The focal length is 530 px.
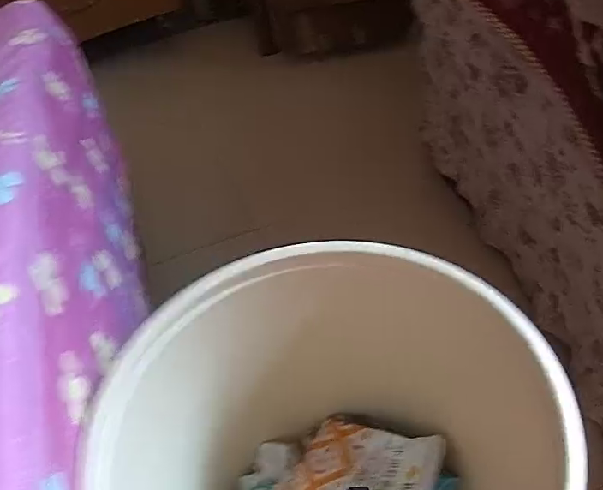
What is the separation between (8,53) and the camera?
46.0 cm

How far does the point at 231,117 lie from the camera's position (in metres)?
1.15

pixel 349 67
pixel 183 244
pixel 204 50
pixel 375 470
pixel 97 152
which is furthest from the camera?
pixel 204 50

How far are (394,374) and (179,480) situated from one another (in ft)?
0.58

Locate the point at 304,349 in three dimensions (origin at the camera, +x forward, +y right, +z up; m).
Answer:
(0.377, 0.003, -0.075)

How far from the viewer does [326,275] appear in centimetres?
33.4

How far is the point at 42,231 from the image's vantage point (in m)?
0.28

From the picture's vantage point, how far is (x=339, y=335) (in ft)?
1.21

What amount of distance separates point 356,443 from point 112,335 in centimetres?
21.3

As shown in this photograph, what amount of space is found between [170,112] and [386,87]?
508mm

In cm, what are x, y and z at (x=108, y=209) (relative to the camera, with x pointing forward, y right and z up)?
(51.3, -19.4, 4.0)

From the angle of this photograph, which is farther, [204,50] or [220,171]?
[204,50]

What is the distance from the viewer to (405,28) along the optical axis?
1.33 meters

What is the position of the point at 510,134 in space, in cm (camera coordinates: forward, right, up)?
(62.8, 27.0, 14.7)

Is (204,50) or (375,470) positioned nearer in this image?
(375,470)

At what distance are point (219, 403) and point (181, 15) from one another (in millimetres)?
1506

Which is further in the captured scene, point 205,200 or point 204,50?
point 204,50

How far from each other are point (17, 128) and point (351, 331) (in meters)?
0.28

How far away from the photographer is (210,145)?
1.08 meters

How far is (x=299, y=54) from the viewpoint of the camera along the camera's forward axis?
1.30m

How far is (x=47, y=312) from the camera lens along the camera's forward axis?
0.791ft

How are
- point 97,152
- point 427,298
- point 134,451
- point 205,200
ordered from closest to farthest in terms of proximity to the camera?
point 134,451 → point 427,298 → point 97,152 → point 205,200

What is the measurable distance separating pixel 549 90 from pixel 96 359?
506 mm
